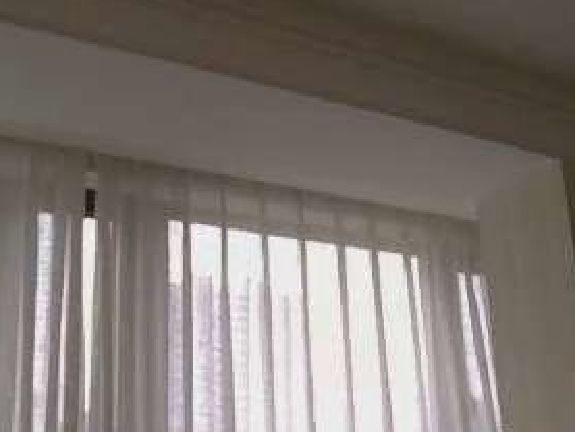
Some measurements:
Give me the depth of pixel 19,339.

2.54 meters

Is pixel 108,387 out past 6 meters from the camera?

no

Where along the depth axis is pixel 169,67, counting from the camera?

2.11 meters

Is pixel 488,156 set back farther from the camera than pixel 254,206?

no

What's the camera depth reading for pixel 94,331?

2.69 meters

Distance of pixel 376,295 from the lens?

3.33 meters

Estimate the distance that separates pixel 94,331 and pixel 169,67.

1.01 meters

